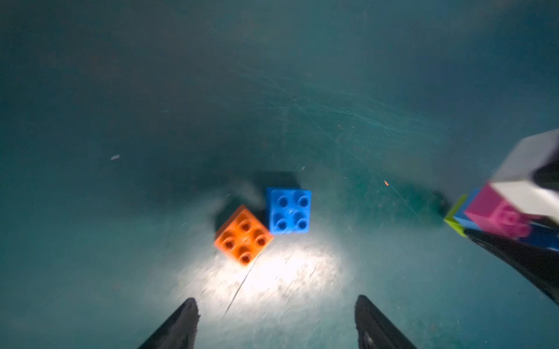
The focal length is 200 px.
gripper has to go right for the lime green brick near column 453, row 217?
Yes.
depth from camera for the pink brick near column 495, row 216
Give it in cm. No need to be exact.
15 cm.
Distance from the jaw tips to the dark blue brick near column 289, row 210 along the approach axis in cm? No need to be exact.
6 cm.
If the jaws kept going straight ahead, would they pass within 1 cm of the orange brick near column 243, row 235?
No.
Is the pink brick near column 495, row 216 leftward or rightward of the gripper?
Right.
